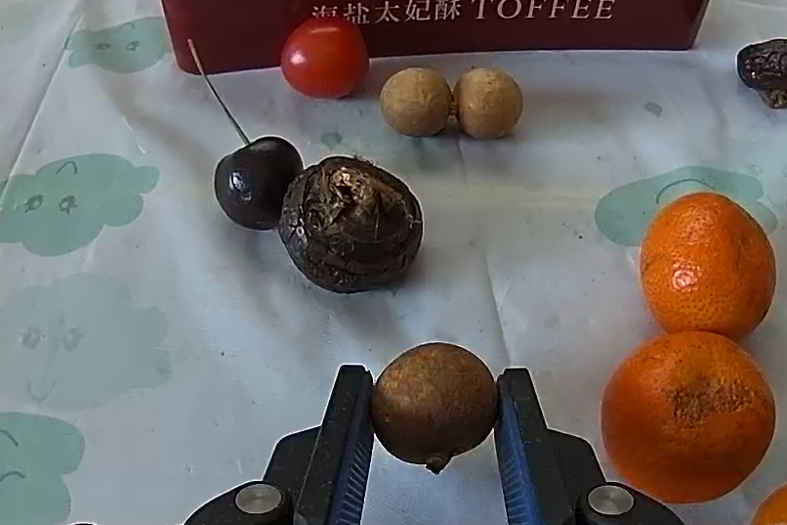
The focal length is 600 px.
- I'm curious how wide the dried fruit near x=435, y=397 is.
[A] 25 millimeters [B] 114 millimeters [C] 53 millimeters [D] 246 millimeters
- A
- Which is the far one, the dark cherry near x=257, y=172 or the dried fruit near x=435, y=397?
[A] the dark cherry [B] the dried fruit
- A
